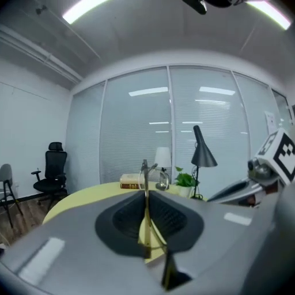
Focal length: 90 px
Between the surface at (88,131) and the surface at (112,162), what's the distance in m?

0.74

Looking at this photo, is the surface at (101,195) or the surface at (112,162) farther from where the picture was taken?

surface at (112,162)

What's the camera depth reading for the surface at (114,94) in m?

1.25

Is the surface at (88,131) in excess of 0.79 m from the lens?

Yes

